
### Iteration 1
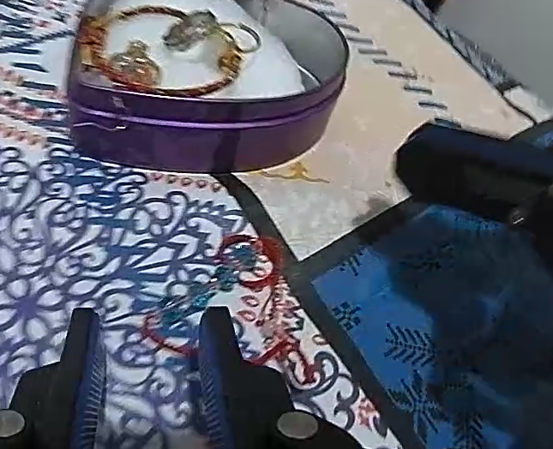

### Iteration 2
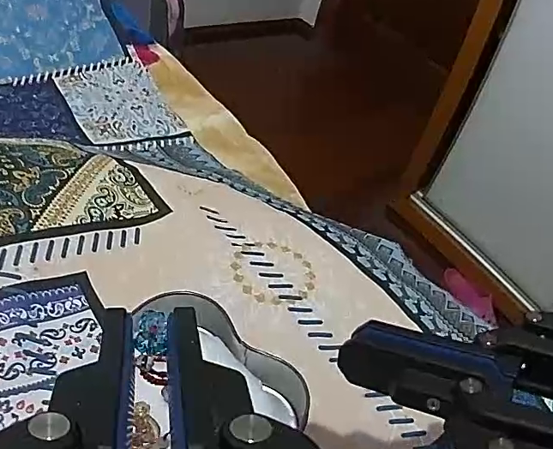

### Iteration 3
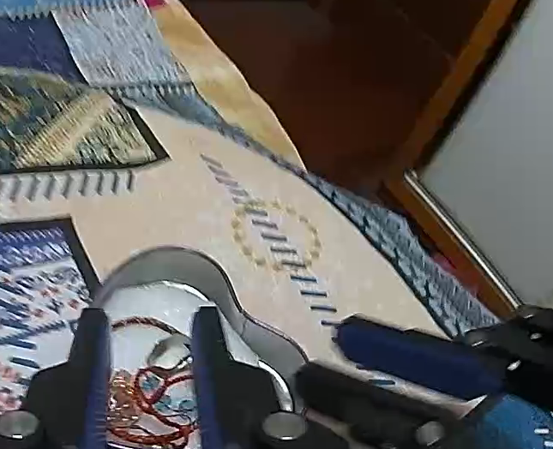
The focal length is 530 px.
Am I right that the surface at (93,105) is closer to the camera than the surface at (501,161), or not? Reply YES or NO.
YES
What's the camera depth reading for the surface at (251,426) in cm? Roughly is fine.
9
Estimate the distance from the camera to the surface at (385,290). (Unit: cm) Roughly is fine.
30
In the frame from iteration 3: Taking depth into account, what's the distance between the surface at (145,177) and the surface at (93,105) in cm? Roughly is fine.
7
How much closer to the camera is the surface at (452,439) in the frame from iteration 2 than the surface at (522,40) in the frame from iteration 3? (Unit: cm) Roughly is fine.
91
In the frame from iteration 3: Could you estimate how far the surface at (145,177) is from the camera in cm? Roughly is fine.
30
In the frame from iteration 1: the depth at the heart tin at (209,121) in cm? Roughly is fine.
16
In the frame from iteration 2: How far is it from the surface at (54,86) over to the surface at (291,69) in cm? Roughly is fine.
155
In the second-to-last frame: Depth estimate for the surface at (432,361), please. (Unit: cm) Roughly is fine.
16
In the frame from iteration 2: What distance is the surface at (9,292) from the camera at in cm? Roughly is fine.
26
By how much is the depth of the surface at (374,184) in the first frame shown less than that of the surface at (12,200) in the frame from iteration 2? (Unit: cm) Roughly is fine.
11
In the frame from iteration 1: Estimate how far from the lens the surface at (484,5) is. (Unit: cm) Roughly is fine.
111
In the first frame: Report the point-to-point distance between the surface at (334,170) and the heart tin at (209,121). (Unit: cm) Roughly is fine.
5
